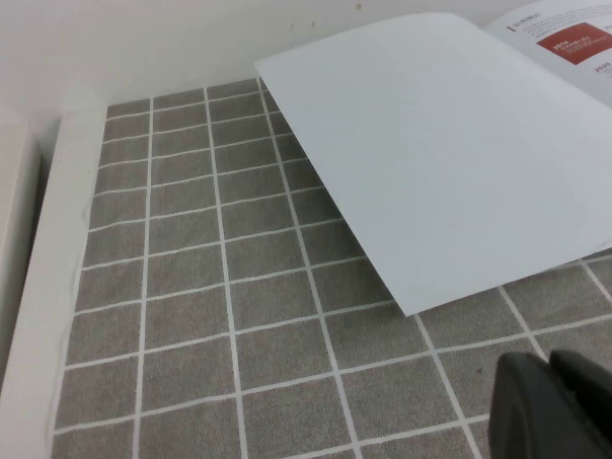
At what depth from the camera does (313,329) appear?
31.7cm

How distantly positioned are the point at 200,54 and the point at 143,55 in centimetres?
4.9

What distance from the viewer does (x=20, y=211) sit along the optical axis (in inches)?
17.91

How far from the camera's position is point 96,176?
1.514 feet

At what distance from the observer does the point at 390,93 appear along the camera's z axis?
44.6 centimetres

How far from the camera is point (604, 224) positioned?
1.034ft

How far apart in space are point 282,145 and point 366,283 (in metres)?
0.167

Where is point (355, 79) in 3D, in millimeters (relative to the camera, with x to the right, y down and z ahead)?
(38, -116, 473)

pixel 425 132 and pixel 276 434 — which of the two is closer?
pixel 276 434

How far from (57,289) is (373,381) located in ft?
0.664

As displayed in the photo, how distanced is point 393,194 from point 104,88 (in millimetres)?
325

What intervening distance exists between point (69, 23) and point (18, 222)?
18.1 cm

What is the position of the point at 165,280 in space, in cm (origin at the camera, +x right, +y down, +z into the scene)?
(-8.4, 3.0, 36.2)

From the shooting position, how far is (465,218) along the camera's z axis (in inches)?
13.11

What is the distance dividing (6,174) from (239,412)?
30.9 cm

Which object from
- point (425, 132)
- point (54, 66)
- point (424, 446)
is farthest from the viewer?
point (54, 66)

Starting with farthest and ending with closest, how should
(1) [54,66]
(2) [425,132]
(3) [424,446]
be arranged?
(1) [54,66] → (2) [425,132] → (3) [424,446]

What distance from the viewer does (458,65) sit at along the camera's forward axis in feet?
1.495

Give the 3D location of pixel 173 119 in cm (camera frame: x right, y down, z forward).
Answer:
(-11.3, -9.5, 52.2)

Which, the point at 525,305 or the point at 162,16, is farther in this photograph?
the point at 162,16

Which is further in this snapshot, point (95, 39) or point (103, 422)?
point (95, 39)

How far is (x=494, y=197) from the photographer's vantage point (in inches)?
13.30

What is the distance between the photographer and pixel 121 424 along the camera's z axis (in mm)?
290
